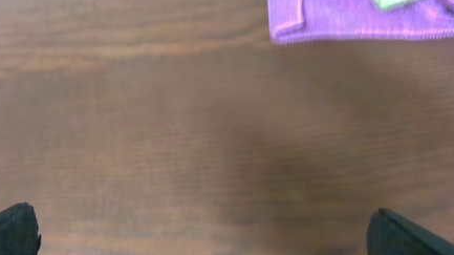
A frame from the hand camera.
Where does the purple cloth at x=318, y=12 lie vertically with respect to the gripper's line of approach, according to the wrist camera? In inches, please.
up 0.8
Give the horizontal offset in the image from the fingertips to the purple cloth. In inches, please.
right 4.4
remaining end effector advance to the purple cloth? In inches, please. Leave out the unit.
10.5
